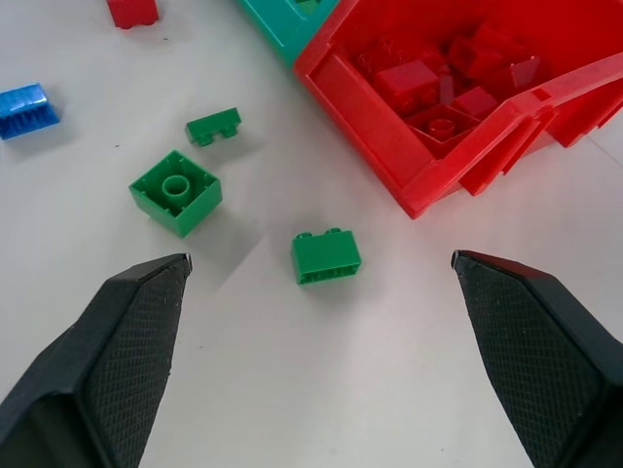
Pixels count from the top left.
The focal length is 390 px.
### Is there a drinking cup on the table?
No, there is no drinking cup in view.

### Estimate how far from the lens the red bin at <439, 106> is. I need it in inches.
8.6 inches

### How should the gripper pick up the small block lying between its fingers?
Grip it gently by opposite sides.

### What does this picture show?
A gripper's two dark fingers reach over a white surface with scattered green, blue and red toy bricks, near a red bin holding red bricks and part of a teal bin.

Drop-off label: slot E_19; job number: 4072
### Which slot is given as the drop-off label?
Slot E_19

